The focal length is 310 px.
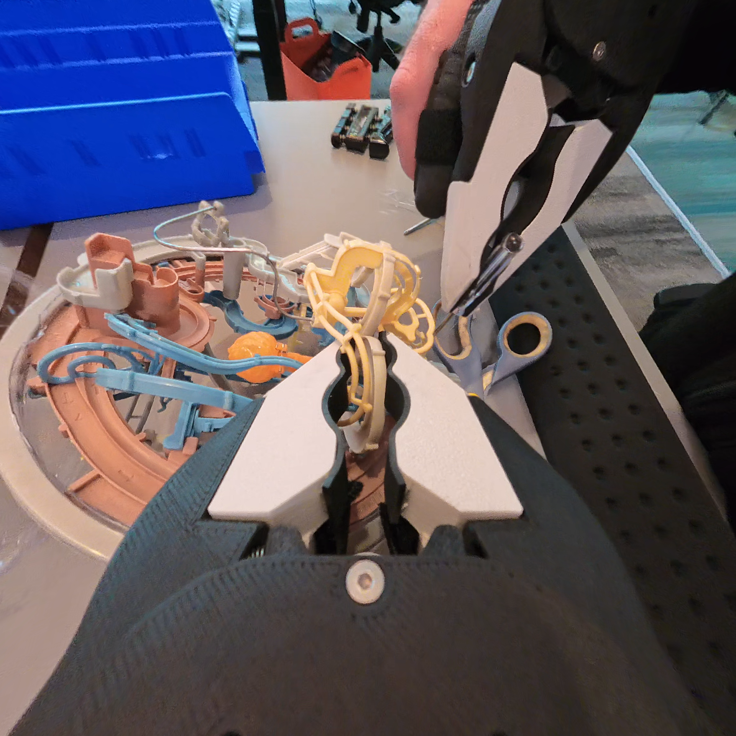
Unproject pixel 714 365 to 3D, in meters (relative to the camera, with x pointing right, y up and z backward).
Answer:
(0.298, 0.002, -0.266)

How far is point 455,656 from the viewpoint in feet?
0.14

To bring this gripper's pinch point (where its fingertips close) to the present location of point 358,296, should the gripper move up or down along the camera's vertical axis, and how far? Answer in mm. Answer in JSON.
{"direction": "up", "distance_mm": 23}

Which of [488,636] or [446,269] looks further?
[446,269]

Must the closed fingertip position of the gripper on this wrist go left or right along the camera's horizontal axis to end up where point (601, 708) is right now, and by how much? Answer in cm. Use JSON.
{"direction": "right", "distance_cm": 2.9}

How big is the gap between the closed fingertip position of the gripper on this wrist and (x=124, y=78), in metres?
0.50

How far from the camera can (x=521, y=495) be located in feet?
0.22

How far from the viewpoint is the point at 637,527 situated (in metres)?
0.22

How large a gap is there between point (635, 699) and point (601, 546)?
0.02 meters

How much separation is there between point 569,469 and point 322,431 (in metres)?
0.24

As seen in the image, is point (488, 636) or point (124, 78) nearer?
point (488, 636)

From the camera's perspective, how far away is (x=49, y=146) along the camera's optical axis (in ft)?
0.86

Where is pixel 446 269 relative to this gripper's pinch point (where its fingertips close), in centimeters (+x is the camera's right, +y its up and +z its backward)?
(4.1, 3.6, -1.0)

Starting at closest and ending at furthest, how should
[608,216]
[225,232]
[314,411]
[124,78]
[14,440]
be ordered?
[314,411] < [14,440] < [225,232] < [124,78] < [608,216]

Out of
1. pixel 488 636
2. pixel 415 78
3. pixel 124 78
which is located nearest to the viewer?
pixel 488 636

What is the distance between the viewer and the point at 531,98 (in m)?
0.12

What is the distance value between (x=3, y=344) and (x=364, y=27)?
7.506 ft

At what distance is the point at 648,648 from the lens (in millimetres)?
45

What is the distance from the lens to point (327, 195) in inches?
14.49

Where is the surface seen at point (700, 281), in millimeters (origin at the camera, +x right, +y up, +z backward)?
(1513, 395, -1405)

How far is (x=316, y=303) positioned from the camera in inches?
5.23

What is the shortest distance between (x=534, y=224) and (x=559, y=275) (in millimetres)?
187

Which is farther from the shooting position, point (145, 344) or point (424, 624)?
point (145, 344)

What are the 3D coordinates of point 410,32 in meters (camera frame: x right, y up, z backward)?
(0.297, 2.352, -2.162)

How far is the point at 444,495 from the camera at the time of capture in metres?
0.07

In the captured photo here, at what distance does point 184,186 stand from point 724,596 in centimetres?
56.1

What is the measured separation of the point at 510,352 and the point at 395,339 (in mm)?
180
